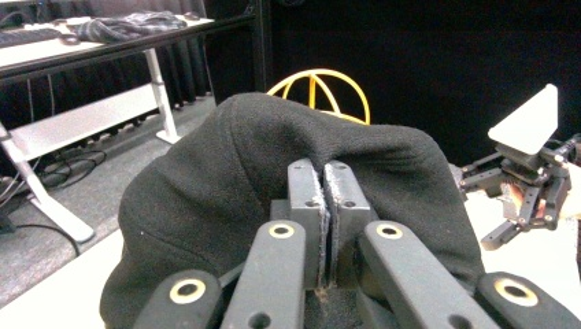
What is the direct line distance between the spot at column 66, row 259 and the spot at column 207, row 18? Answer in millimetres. 1220
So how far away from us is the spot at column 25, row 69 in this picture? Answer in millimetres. 816
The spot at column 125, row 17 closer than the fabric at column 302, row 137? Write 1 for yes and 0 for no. 0
